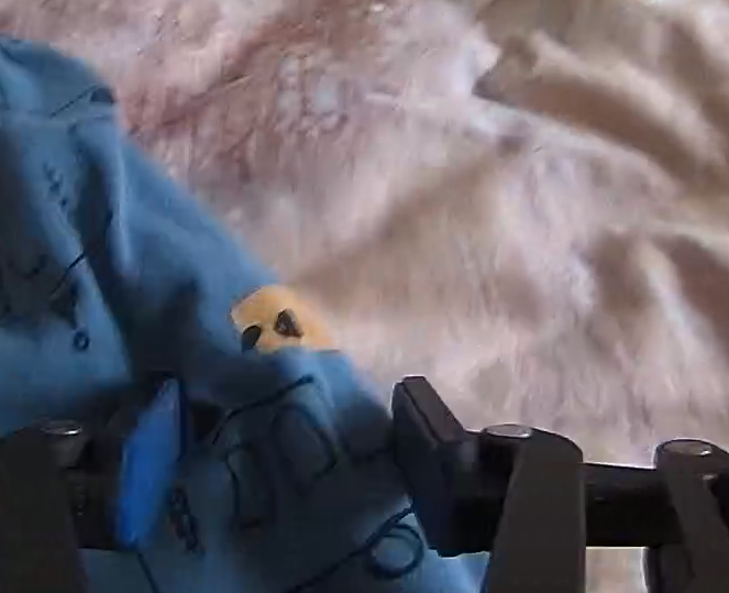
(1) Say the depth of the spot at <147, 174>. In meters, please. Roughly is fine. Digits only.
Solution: 0.19
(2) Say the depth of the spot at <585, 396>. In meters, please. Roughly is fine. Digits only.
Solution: 0.19
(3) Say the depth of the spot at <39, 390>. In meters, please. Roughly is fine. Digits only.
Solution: 0.17
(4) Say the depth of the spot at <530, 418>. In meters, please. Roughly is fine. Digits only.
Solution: 0.19
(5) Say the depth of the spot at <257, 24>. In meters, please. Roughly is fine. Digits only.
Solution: 0.24
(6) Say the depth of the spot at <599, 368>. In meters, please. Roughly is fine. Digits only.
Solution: 0.19
